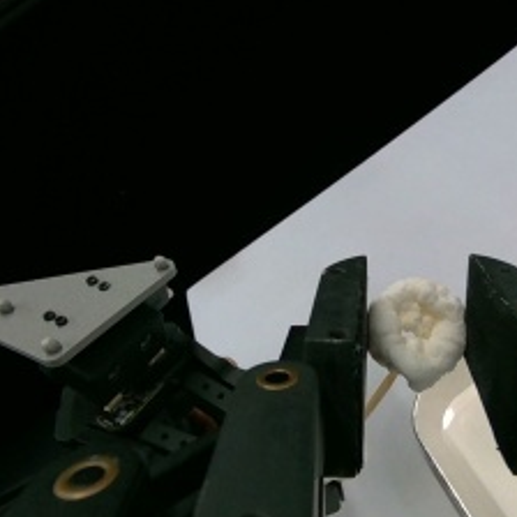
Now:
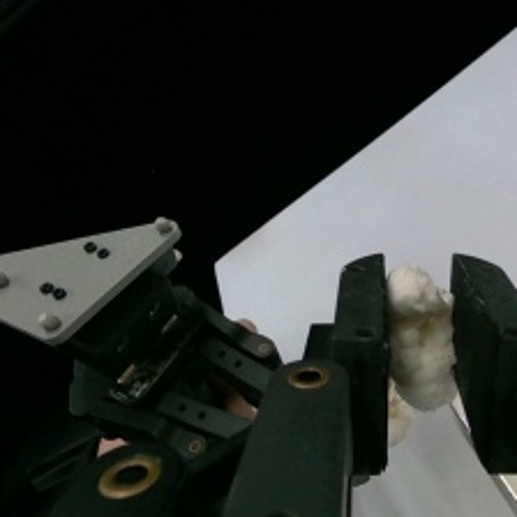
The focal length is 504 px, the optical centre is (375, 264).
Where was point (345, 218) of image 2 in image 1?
[317, 249]
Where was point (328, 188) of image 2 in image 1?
[302, 219]
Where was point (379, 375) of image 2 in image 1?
on the gripper
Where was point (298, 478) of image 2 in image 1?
on the gripper
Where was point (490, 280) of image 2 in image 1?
on the gripper
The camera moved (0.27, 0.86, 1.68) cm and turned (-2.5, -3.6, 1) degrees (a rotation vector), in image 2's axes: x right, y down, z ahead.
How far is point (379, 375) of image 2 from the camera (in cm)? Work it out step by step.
Same point in image 1: it moves with the camera, so can't triangulate
Depth ≈ 7.5 cm
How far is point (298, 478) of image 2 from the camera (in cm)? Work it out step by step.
Same point in image 1: it moves with the camera, so can't triangulate
Depth ≈ 5.2 cm
